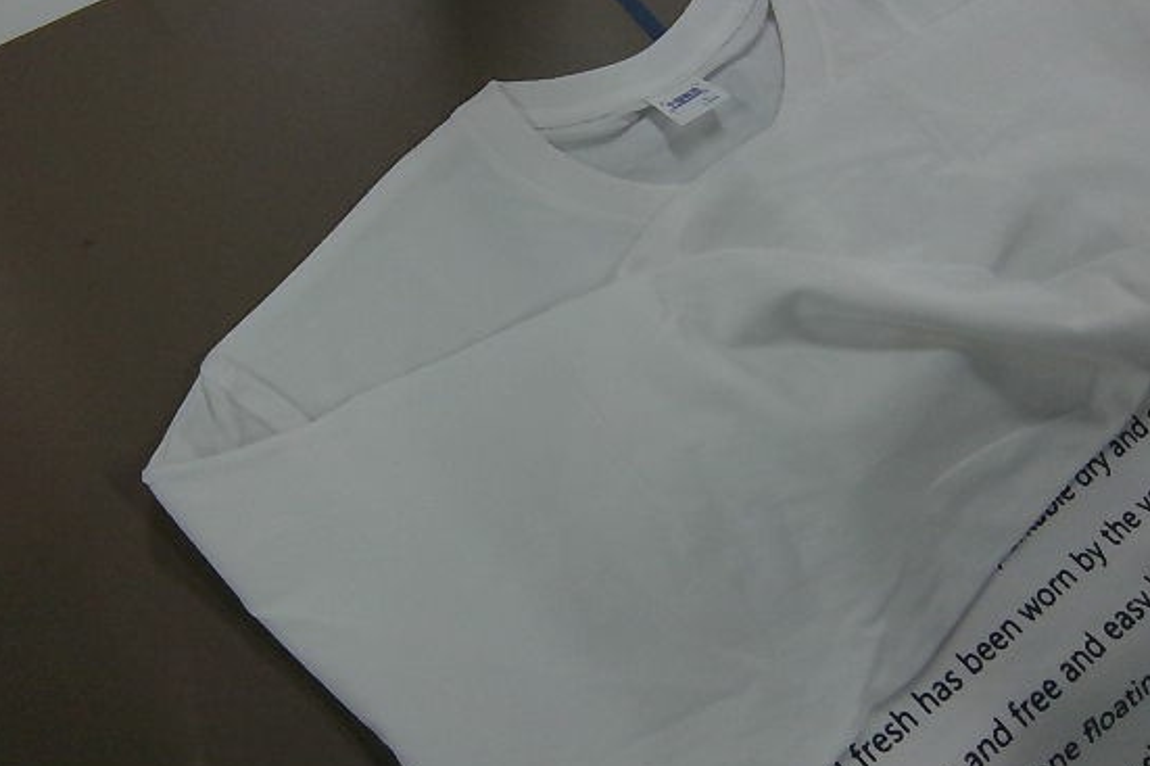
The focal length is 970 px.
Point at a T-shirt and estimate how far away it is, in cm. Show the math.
Position in the image: (654, 418)
Opposite edges: (521, 84), (999, 556)
Size in the image = √((999 − 521)² + (556 − 84)²) = 672 px
Real size ≈ 28.4 cm
Distance = focal length × real size / size in the image = 970 × 28.4 / 672 = 41.0 cm
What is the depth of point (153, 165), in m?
0.427
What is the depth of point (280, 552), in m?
0.357
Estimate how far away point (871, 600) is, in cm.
36.2
